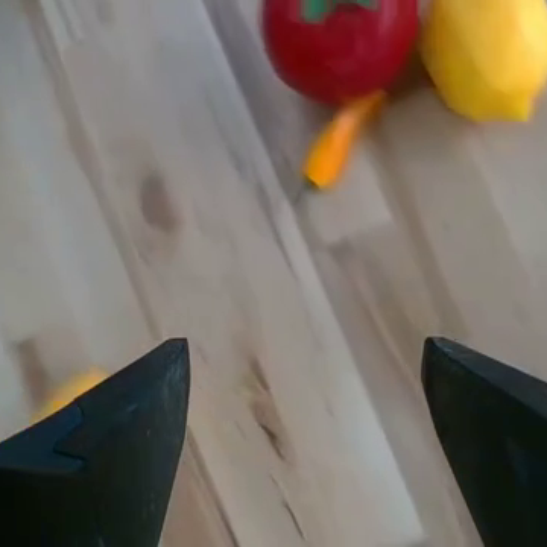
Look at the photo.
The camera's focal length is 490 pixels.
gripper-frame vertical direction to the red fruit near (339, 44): up
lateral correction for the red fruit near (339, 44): right
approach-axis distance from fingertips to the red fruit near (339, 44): 0.109 m
